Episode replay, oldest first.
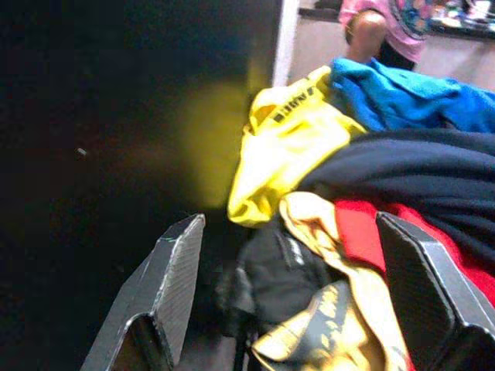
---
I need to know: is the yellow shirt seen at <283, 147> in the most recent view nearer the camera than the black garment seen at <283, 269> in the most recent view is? no
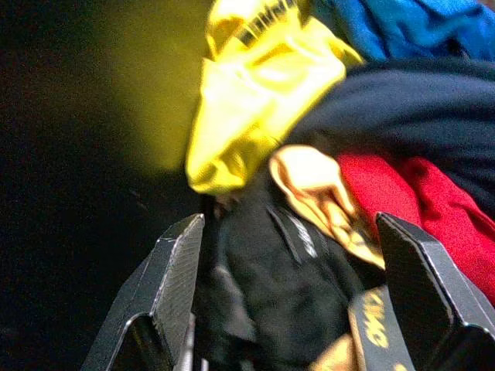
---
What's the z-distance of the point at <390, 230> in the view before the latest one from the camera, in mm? 98
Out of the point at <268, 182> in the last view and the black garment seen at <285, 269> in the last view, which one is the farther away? point at <268, 182> in the last view
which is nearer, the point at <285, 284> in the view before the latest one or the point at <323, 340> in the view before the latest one point at <323, 340> in the view before the latest one
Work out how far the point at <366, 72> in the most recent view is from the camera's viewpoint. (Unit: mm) 267
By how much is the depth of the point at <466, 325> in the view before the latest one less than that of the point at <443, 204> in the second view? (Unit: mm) 130
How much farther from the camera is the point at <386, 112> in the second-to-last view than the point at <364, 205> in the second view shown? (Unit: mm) 170
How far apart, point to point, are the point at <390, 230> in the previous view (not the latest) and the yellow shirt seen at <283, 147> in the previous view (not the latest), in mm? 272
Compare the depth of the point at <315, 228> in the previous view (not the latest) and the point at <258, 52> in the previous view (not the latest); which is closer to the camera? point at <315, 228> in the previous view (not the latest)
